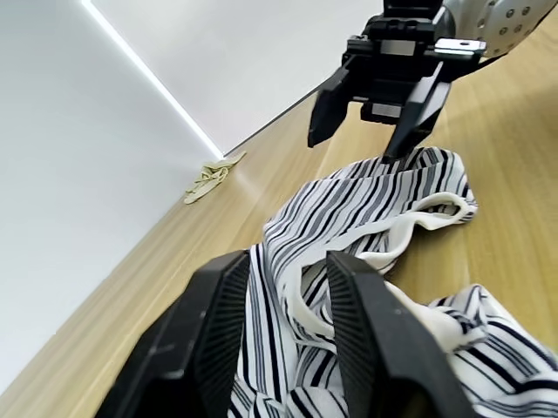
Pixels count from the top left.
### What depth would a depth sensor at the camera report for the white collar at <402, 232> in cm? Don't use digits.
eighteen centimetres

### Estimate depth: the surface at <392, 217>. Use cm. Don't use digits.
twenty-two centimetres

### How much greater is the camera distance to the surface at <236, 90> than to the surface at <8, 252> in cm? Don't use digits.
twenty-seven centimetres

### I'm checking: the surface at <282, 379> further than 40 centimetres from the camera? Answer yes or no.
no

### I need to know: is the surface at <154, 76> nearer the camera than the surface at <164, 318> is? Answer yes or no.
no

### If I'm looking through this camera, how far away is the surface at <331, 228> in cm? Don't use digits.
twenty-five centimetres

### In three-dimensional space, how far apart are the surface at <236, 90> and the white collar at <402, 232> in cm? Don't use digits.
eighty-six centimetres

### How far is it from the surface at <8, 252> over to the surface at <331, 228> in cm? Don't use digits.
seventy-seven centimetres

